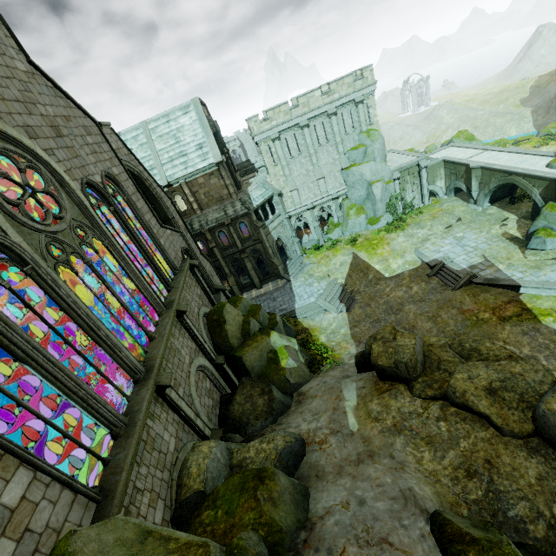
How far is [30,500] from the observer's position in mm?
5895

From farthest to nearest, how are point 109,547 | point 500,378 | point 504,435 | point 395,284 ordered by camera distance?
point 395,284 → point 500,378 → point 504,435 → point 109,547

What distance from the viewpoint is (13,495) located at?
5.66 meters

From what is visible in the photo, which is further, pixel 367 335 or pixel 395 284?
pixel 395 284

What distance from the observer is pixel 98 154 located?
1451 centimetres

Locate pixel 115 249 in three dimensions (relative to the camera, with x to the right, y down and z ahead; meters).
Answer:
(-7.37, -1.28, 12.64)

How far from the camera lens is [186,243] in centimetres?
2247

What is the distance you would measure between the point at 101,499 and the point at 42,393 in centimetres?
1640

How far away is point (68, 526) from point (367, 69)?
37525 mm

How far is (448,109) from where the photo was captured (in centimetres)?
7562

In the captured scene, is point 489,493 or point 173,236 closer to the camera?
point 489,493

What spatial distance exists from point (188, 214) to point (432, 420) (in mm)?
27862

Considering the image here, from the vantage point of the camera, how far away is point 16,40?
11.5 meters

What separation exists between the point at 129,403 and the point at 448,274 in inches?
1035

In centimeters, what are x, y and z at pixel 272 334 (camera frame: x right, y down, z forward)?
(-39, 384, 1903)

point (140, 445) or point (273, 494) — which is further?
point (140, 445)

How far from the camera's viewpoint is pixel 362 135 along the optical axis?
31.2 meters

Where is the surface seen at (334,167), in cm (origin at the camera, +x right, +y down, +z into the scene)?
(656, -1296, 3253)

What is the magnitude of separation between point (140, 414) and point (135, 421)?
235 mm

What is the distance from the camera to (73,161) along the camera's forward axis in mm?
12141

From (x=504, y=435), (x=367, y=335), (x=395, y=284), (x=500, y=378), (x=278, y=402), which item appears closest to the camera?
(x=504, y=435)

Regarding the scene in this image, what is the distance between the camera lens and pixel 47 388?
7.63 metres

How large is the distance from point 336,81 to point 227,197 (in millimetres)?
16321
